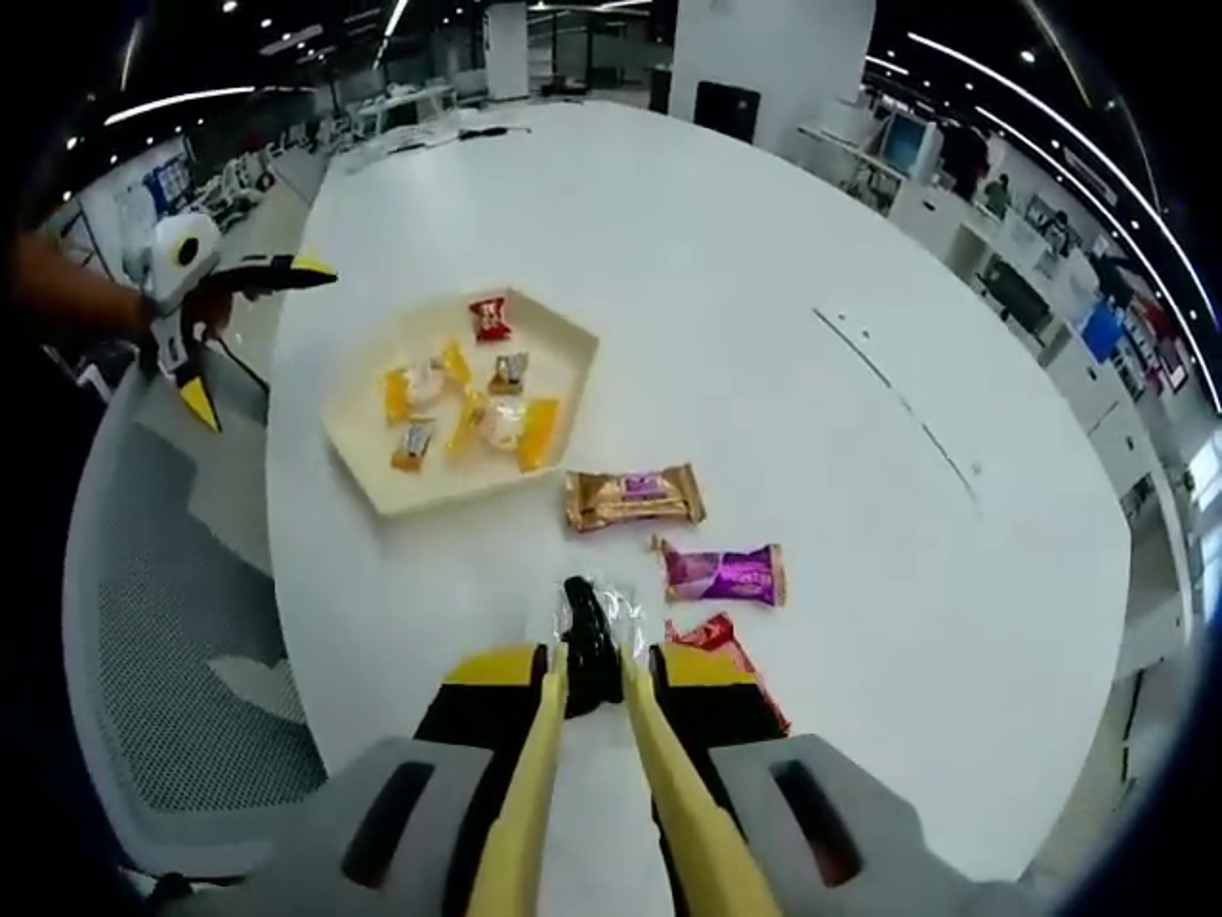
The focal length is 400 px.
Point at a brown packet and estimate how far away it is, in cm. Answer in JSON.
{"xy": [600, 501], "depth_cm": 23.9}
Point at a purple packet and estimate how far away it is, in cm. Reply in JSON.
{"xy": [753, 577], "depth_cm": 21.9}
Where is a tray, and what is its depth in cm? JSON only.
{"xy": [562, 348], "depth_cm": 31.4}
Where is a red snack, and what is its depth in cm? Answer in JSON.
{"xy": [715, 635], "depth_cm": 21.1}
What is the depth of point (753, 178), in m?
0.651
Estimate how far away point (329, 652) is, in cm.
19.7
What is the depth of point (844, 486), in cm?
27.4
